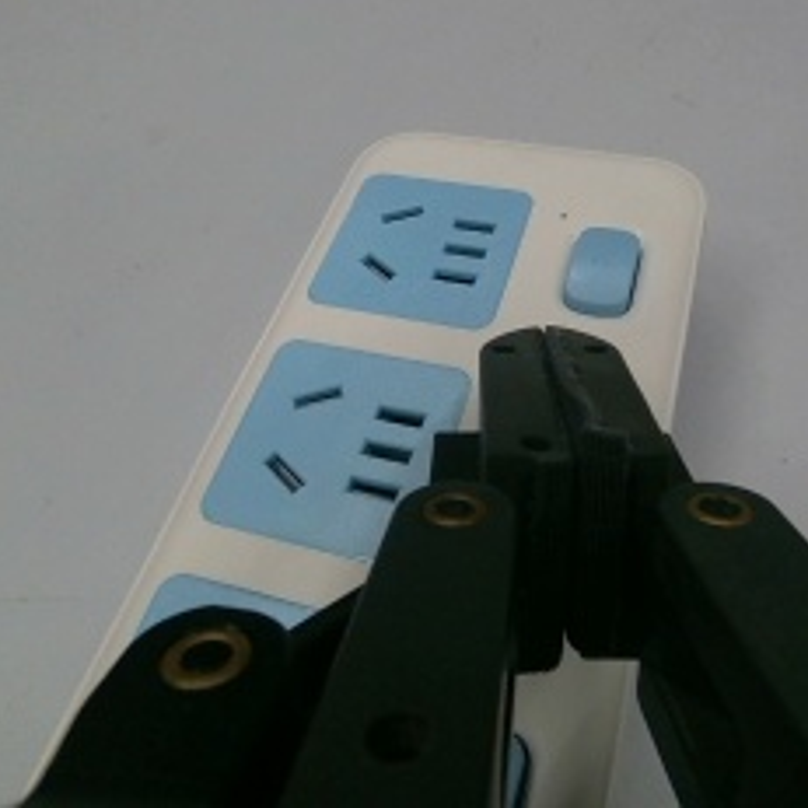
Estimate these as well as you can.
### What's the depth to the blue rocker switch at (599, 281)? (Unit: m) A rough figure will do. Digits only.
0.13

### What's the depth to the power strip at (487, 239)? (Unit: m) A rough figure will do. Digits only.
0.14

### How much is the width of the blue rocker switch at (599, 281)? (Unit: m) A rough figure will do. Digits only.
0.01

